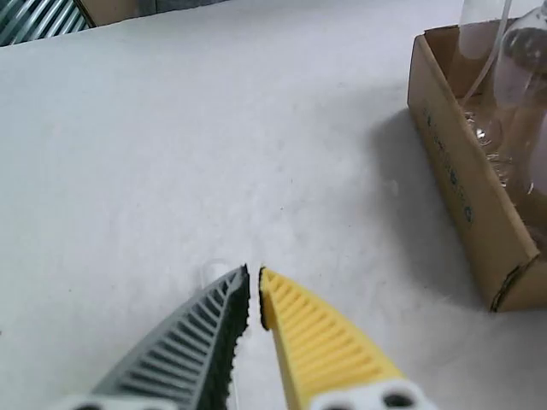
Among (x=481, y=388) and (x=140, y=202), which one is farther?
(x=140, y=202)

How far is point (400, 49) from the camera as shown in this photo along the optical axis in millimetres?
302

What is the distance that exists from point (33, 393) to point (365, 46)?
31.4 cm

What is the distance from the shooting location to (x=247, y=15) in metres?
0.369

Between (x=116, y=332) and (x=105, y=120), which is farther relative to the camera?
(x=105, y=120)

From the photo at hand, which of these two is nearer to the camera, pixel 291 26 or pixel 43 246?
pixel 43 246

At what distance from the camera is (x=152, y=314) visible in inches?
7.76

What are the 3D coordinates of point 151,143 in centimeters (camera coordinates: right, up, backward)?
(-8.8, 4.4, -27.7)

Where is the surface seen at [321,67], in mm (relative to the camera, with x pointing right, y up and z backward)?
(37, 109, -304)

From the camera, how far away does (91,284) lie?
214mm

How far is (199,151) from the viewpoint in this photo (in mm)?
266

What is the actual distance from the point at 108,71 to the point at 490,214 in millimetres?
325

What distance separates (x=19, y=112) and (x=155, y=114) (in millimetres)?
125

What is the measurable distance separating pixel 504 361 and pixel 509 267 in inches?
1.70

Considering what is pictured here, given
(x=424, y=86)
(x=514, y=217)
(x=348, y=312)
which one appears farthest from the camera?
(x=424, y=86)

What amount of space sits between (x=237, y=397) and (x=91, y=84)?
11.42 inches

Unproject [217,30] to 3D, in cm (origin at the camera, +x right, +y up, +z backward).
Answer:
(-5.3, 16.3, -36.1)

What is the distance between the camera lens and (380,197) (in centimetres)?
21.9

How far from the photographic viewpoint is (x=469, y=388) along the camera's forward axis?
0.156 metres

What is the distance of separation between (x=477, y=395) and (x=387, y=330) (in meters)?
0.041

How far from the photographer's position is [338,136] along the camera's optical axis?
10.01 inches

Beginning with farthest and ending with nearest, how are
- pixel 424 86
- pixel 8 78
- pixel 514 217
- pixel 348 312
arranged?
pixel 8 78 > pixel 424 86 > pixel 348 312 > pixel 514 217

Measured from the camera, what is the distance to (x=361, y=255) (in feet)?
0.654
